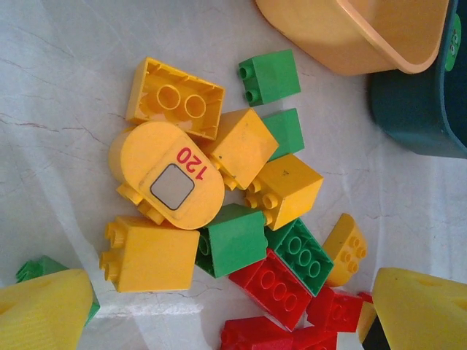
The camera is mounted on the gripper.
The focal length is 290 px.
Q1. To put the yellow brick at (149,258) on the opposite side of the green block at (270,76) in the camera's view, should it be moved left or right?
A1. right

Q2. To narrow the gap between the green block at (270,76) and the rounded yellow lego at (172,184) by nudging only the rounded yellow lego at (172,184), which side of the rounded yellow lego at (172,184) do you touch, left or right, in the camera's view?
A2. left

